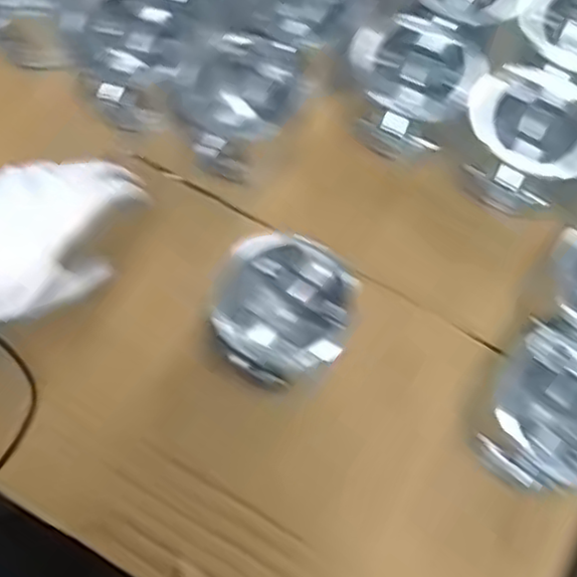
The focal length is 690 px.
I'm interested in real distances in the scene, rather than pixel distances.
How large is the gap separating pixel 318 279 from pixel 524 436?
21.0cm

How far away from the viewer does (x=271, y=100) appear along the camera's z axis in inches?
26.53

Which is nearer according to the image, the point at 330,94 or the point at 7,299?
the point at 7,299

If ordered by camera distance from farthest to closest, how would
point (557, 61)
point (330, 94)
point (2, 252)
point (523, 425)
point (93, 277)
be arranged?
point (330, 94) → point (557, 61) → point (523, 425) → point (93, 277) → point (2, 252)

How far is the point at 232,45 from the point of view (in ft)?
2.097

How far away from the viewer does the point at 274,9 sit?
0.695 m

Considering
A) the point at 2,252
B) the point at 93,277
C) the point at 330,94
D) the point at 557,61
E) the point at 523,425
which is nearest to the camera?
the point at 2,252

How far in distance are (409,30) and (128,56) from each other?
27.5 cm

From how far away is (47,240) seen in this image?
405mm

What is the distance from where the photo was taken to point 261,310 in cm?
60.7

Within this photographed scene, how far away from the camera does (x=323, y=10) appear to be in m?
0.699

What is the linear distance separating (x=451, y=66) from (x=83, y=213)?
0.417 meters

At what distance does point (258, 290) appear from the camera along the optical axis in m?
0.605

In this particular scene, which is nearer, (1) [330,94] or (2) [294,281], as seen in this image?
(2) [294,281]

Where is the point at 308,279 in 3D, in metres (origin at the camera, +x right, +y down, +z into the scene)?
(0.017, -0.008, 0.585)

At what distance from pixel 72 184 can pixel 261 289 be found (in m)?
0.220

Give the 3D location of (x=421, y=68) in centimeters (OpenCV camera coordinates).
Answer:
(13.3, -21.9, 67.3)

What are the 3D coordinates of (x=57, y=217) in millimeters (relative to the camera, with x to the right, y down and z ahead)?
(-134, -42, 409)

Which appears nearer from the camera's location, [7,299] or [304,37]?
[7,299]

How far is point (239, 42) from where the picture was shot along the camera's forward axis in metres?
0.640

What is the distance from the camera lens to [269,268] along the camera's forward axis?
0.591 metres

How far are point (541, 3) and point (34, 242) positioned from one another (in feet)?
1.795
